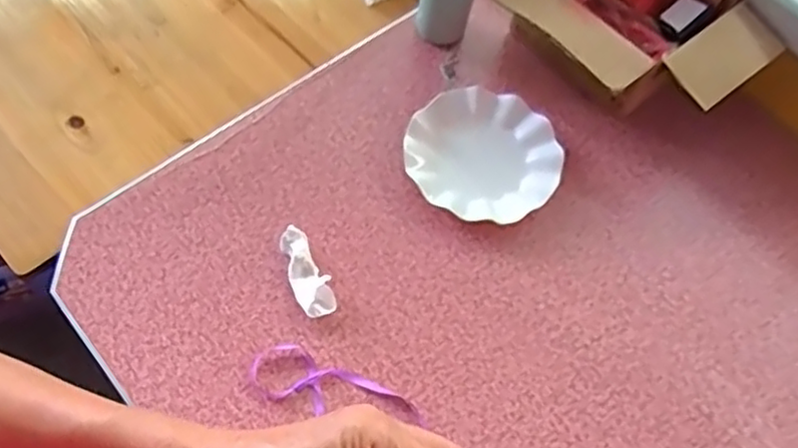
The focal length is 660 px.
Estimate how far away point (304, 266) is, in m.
0.730
